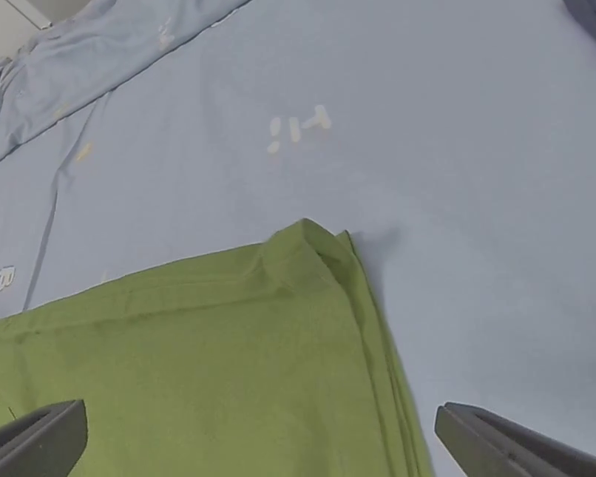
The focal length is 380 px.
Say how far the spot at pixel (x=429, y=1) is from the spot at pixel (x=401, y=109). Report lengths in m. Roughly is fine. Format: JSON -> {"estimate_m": 0.11}
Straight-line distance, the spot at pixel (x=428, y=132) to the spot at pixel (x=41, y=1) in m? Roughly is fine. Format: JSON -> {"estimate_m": 1.25}
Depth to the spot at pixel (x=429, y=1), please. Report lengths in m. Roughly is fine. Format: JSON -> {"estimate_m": 0.27}
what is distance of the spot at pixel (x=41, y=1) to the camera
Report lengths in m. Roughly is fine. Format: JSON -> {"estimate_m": 0.87}
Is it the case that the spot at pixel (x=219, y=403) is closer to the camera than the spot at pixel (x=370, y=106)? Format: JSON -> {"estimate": true}
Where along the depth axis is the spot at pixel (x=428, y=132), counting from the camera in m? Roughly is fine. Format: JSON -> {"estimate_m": 0.22}
